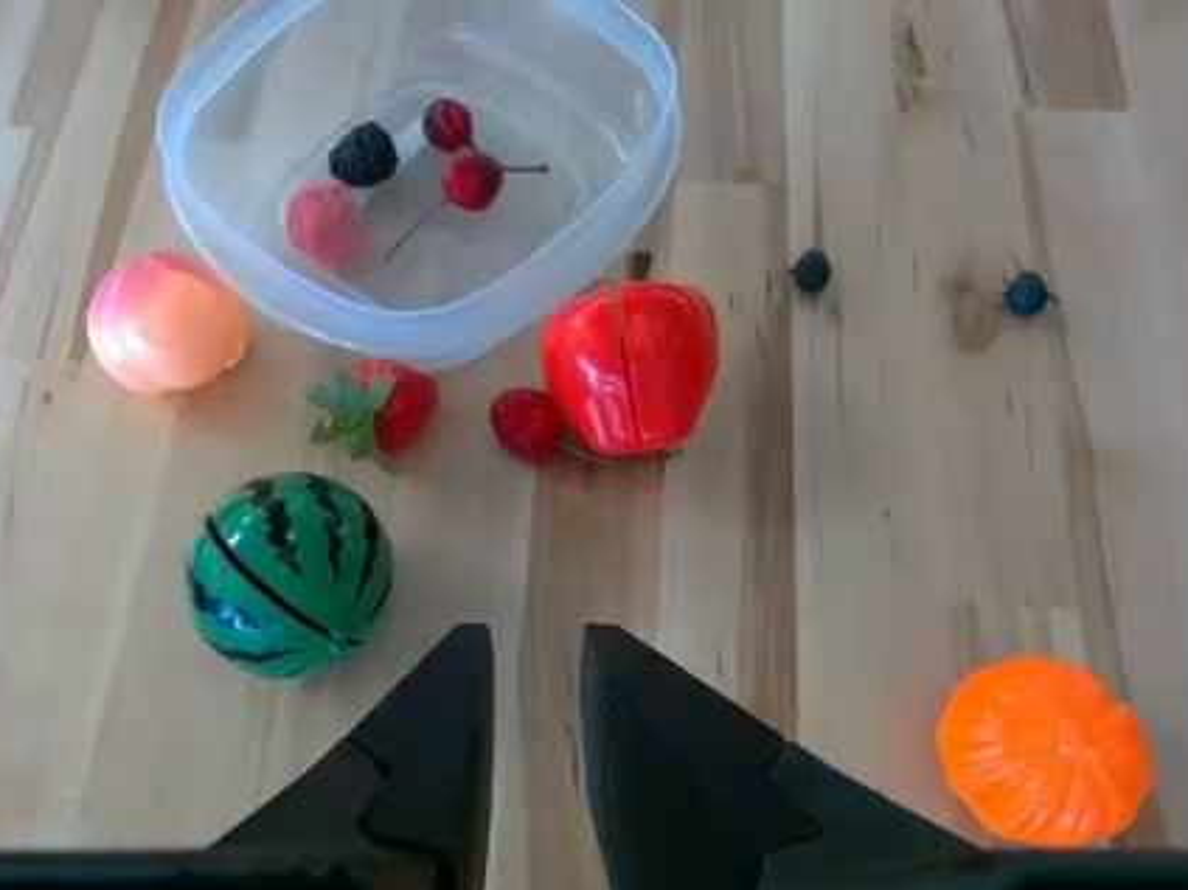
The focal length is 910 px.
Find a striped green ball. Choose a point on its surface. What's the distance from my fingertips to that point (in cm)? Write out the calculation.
Where the fingertips would meet: at (555, 673), depth ≈ 11.0 cm
Striped green ball: at (290, 557), depth ≈ 25.1 cm
Forward = object depth - fingertip depth = 25.1 - 11.0 = 14.1 cm
Right of the fingertips ≈ -6.0 cm
Down from the fingertips ≈ -0.7 cm
Total distance = √(forward² + right² + down²) = √(14.1² + (-6.0)² + (-0.7)²) = 15.3 cm
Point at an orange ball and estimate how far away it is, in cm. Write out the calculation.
Pixel: (167, 313)
Edges: (111, 273), (214, 376)
Apparent size = √((214 - 111)² + (376 - 273)²) = 146 px
True size ≈ 4.8 cm
Distance from the camera = focal length × true size / apparent size = 910 × 4.8 / 146 = 29.9 cm
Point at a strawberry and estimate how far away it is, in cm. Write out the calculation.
Pixel: (380, 397)
Edges: (324, 411), (433, 411)
Apparent size = 433 - 324 = 109 px
True size ≈ 3.7 cm
Distance from the camera = focal length × true size / apparent size = 910 × 3.7 / 109 = 30.9 cm
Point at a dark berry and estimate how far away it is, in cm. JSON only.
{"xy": [366, 158], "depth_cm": 35.2}
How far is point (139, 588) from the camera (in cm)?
31.3
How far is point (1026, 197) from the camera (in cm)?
34.3
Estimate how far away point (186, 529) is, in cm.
32.0
